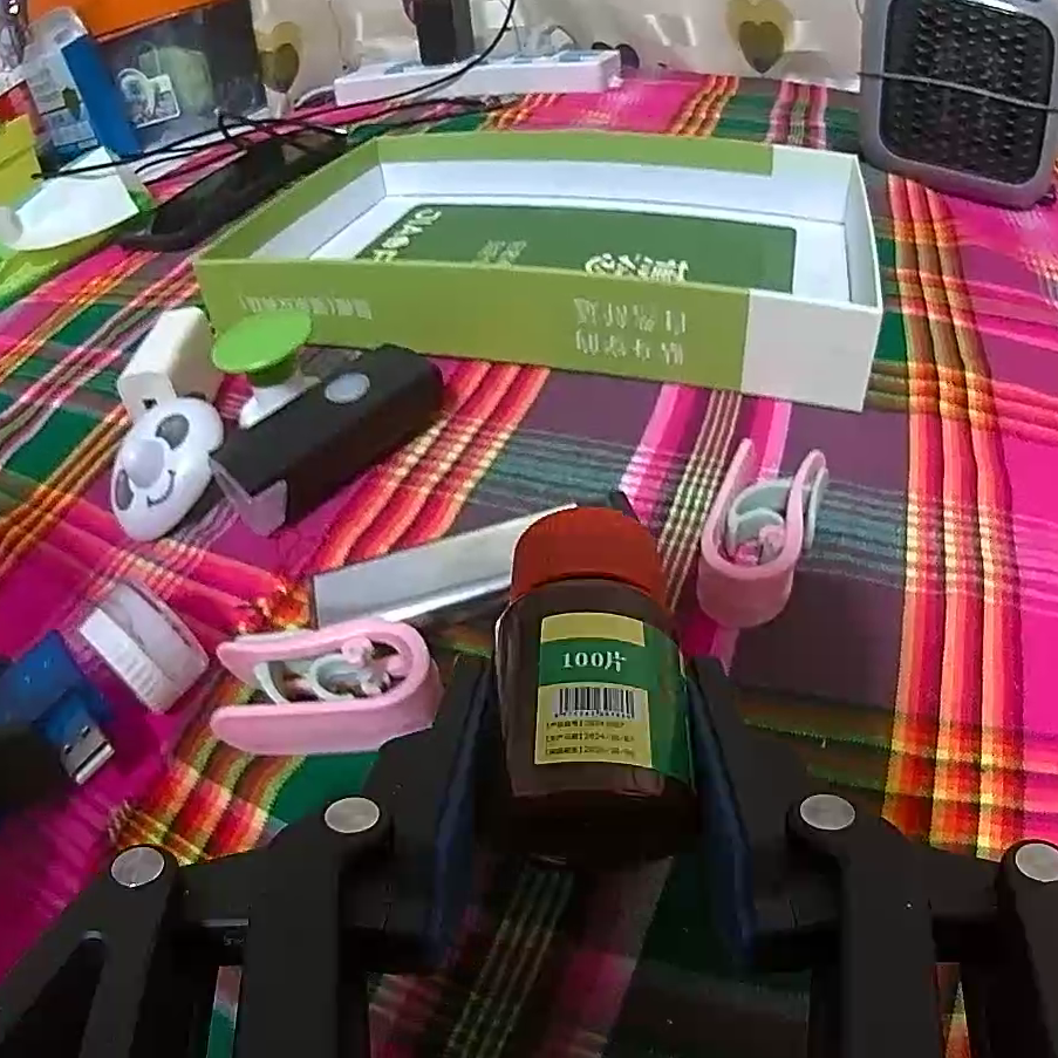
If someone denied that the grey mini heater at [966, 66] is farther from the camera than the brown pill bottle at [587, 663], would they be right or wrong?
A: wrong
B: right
A
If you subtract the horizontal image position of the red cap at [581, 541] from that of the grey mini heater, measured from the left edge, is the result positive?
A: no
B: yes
B
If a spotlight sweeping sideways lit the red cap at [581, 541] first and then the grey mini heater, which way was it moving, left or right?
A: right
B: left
A
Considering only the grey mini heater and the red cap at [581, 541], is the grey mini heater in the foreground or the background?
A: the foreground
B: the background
B
